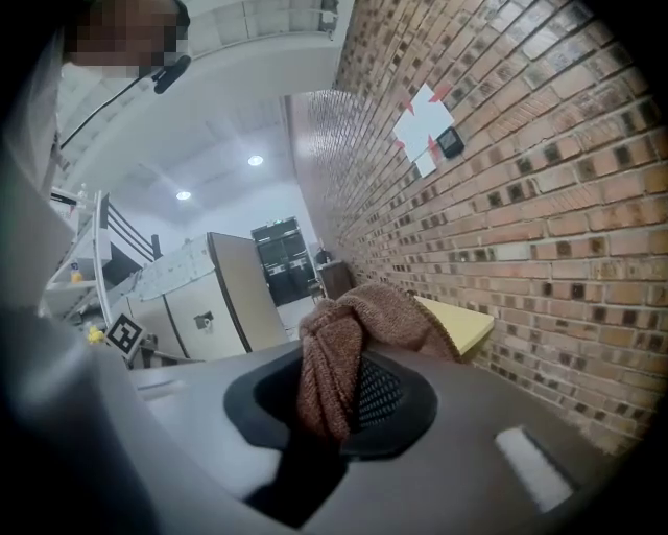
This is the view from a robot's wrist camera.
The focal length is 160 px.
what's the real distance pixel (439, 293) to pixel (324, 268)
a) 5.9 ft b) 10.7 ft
a

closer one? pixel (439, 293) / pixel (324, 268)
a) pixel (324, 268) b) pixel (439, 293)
b

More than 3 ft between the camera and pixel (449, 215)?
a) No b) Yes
a

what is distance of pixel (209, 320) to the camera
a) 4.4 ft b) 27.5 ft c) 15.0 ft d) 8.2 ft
a

